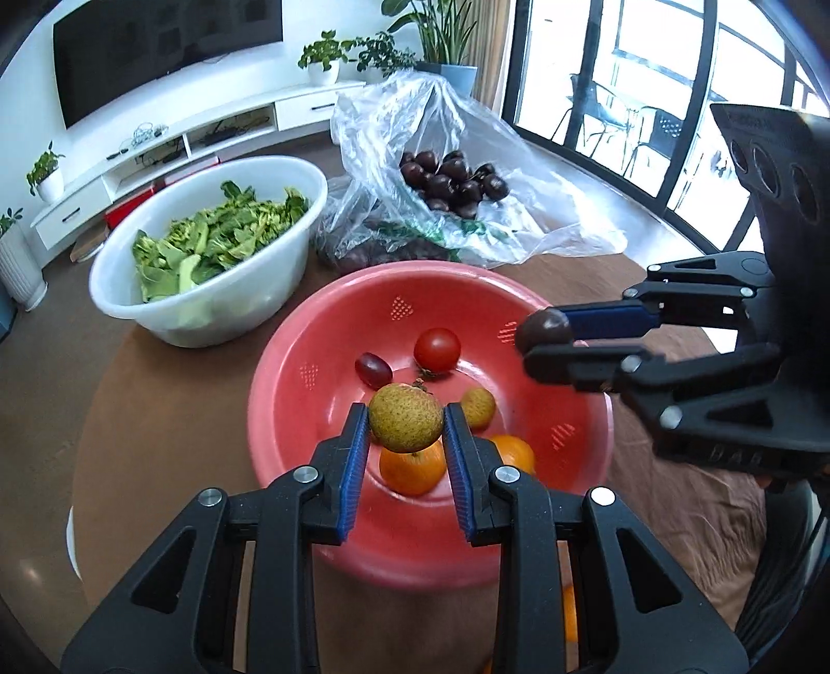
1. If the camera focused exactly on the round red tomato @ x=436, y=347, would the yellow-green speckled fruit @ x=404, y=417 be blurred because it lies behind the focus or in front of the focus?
in front of the focus
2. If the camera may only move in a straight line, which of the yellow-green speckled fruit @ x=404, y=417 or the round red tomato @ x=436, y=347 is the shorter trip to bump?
the yellow-green speckled fruit
